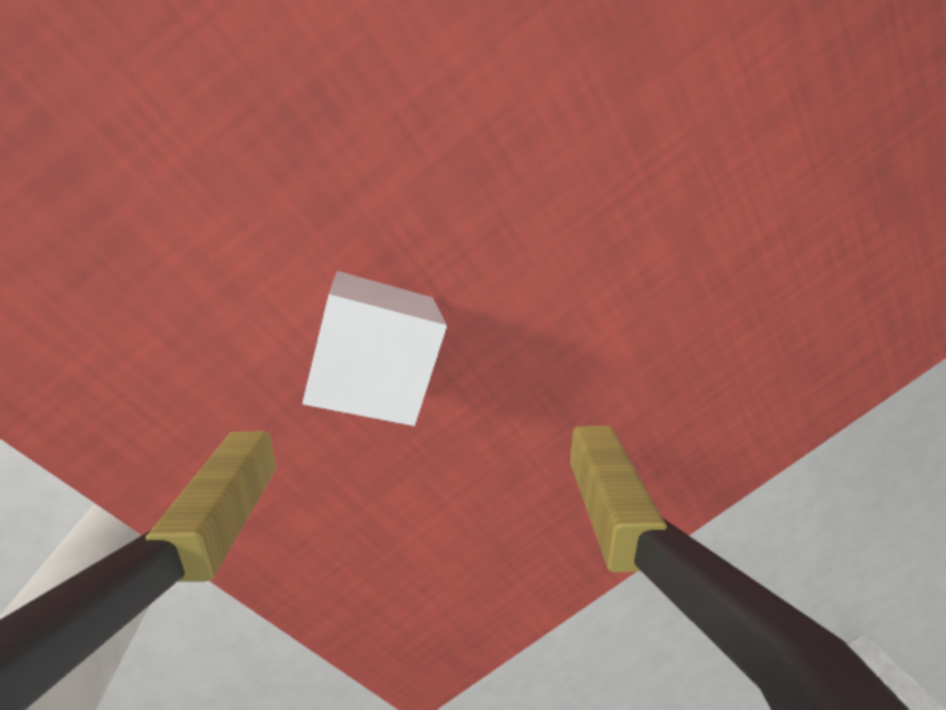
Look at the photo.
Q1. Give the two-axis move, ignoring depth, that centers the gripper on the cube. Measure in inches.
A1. 0.7 inches to the left, 0.5 inches up

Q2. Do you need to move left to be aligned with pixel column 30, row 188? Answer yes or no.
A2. yes

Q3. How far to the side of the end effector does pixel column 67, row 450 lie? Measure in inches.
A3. 5.5 inches to the left

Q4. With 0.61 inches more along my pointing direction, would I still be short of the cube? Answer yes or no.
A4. yes

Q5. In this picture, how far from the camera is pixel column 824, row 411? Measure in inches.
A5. 9.8 inches

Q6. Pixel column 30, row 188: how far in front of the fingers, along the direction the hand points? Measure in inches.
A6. 2.2 inches

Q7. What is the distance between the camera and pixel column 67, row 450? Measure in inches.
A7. 7.0 inches

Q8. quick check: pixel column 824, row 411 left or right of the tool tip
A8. right

